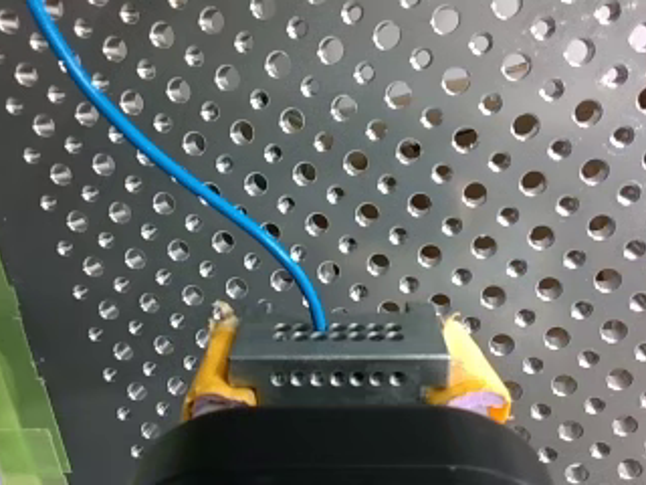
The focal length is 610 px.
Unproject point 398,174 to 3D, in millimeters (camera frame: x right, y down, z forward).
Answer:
(28, -25, 224)

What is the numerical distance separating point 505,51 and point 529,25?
1.1cm

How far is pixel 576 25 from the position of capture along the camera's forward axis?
0.200m

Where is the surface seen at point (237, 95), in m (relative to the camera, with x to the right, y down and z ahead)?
(-0.032, -0.054, 0.228)

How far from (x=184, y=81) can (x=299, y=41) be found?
0.155 ft

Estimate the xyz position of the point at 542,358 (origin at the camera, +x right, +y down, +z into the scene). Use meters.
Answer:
(0.084, 0.045, 0.233)

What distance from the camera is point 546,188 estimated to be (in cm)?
21.6

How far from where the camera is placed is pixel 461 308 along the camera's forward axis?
0.767 feet

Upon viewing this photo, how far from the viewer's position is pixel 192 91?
0.231 m

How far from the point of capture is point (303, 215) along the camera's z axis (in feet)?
0.773

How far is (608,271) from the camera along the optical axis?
22.2 centimetres

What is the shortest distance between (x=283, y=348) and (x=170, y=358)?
0.169 meters

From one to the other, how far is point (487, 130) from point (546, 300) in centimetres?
6.7

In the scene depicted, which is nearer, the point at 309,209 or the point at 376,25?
the point at 376,25

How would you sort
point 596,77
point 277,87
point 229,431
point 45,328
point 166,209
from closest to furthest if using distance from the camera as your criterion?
point 229,431
point 596,77
point 277,87
point 166,209
point 45,328

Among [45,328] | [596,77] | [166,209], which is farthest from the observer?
[45,328]

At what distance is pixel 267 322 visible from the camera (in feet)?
0.394

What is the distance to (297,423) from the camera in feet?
0.272

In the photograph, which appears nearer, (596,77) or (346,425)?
(346,425)

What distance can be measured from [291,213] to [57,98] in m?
0.104

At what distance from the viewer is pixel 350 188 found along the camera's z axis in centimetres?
22.9

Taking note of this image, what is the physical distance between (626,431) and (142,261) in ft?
0.681

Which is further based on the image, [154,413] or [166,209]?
[154,413]
